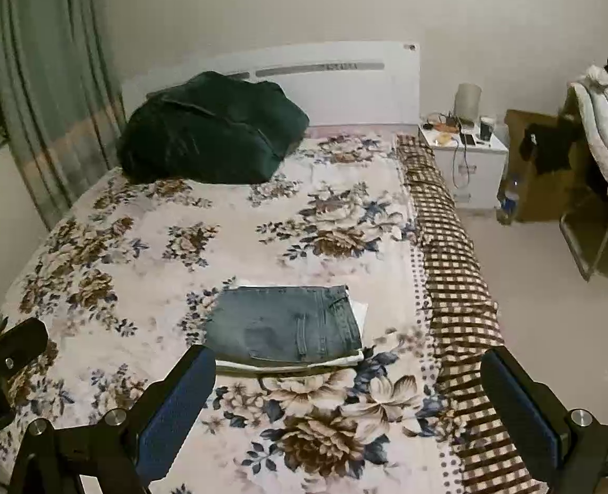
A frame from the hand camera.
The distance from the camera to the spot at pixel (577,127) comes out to 131 cm.
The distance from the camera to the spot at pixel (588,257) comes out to 133 cm.
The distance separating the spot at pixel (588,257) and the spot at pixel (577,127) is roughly 80 cm.
